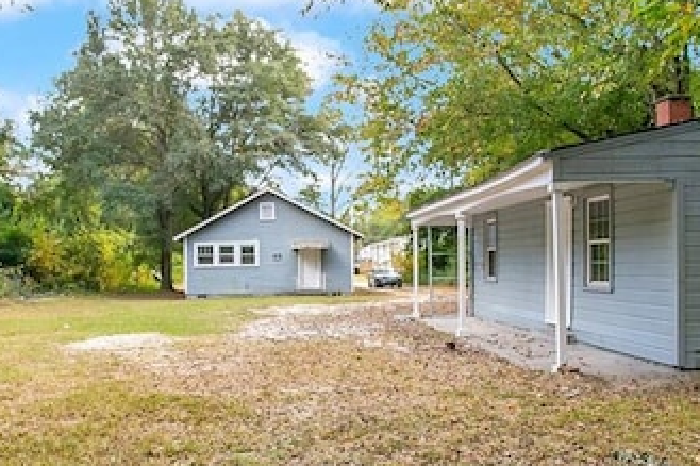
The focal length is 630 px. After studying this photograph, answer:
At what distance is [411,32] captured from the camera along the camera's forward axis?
46.1 feet

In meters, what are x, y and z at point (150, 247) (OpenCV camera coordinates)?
(-9.39, 0.72, 28.61)

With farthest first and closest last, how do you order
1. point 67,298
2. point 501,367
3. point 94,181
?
point 94,181 → point 67,298 → point 501,367

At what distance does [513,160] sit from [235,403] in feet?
33.6

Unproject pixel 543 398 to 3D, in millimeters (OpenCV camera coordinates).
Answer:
(1858, 1627, 6229)

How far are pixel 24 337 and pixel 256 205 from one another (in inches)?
589

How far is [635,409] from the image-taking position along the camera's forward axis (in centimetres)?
583

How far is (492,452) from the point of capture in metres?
4.58

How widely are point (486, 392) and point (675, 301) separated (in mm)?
2812

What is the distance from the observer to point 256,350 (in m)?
9.57

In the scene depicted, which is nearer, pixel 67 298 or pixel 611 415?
pixel 611 415

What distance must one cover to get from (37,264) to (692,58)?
22.8 metres

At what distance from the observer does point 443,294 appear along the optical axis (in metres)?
23.5

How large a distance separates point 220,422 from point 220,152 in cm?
2288

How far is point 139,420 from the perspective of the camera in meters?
5.30

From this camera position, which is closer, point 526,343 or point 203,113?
point 526,343

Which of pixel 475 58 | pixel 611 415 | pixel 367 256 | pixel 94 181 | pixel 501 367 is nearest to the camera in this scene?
pixel 611 415

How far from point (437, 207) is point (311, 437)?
8122mm

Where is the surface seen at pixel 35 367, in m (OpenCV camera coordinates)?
(-4.12, 1.75, 7.78)

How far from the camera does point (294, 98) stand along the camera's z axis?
29869 mm

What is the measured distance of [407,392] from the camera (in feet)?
21.6

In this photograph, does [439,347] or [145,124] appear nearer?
[439,347]

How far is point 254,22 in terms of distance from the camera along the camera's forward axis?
94.9 feet
